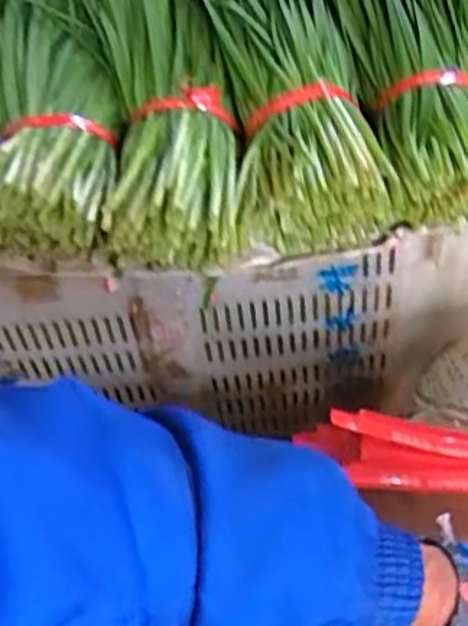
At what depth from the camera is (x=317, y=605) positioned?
30.2 centimetres

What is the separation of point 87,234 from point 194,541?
1.107 feet

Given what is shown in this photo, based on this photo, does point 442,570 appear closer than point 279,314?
Yes

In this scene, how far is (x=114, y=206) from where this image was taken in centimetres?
57.7

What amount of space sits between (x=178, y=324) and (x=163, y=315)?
17mm

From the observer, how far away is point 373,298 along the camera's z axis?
0.729 m

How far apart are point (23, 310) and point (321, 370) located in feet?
0.925

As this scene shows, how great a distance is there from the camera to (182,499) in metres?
0.309

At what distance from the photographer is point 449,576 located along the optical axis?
0.335 m

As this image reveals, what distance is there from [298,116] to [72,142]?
164 mm

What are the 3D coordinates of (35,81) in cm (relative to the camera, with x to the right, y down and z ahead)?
(-15.8, -18.4, 65.7)

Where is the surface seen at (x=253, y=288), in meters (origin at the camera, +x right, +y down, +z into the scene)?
(0.017, -0.021, 0.709)

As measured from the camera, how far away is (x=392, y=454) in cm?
52.1

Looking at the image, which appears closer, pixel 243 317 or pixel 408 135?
pixel 408 135

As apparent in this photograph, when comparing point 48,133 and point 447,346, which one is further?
point 447,346

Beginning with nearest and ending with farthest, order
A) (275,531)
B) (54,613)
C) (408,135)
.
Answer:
(54,613) → (275,531) → (408,135)

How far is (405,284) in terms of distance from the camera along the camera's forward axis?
0.719 metres

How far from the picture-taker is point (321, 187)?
0.542m

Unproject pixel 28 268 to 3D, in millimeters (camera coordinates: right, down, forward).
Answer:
(-153, -34, 618)

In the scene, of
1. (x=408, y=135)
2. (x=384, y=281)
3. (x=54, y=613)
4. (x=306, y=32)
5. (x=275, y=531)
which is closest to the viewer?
(x=54, y=613)

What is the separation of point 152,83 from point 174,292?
17.3 cm

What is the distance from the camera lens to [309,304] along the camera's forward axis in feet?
2.393

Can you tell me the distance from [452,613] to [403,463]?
0.641ft
